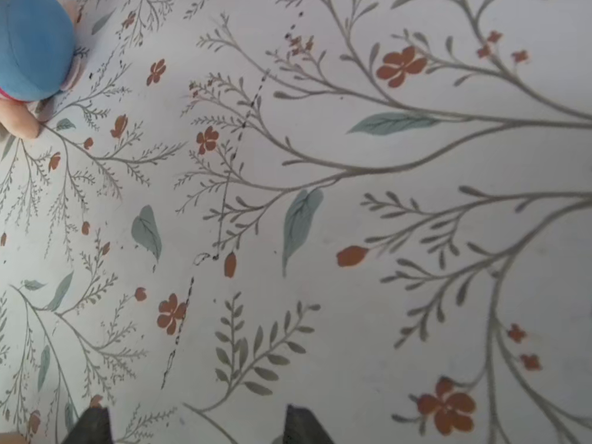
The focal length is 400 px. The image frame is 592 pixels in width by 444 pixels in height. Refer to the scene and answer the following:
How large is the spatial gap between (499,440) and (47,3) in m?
0.347

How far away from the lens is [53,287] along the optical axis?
22.2 cm

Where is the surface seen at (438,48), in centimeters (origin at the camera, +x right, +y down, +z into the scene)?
(4.8, -5.8, 15.6)

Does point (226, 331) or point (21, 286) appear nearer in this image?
point (226, 331)

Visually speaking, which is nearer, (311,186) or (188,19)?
(311,186)

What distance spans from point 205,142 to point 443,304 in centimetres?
12.5

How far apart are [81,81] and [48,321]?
0.580 feet

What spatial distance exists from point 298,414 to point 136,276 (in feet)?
0.423

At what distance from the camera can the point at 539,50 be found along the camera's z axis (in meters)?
0.142

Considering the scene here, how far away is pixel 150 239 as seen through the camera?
0.195 m

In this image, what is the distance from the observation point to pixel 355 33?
0.570ft

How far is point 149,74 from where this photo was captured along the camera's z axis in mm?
237

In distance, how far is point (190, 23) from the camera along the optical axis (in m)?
0.231

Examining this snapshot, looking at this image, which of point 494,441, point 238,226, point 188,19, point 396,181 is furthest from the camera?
point 188,19

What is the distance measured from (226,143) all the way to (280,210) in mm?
48

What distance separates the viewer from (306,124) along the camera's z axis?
6.77 inches

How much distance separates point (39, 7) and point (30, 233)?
0.523 feet

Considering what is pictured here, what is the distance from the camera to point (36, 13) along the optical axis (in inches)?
9.87

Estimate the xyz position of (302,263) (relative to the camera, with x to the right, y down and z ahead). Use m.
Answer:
(0.001, 0.014, 0.154)

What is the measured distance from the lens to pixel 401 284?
0.138m

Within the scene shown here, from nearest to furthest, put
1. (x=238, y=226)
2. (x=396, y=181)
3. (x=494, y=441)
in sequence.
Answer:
1. (x=494, y=441)
2. (x=396, y=181)
3. (x=238, y=226)

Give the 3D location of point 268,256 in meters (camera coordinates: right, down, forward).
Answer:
(-0.012, 0.013, 0.162)

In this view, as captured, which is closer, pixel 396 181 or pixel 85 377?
pixel 396 181
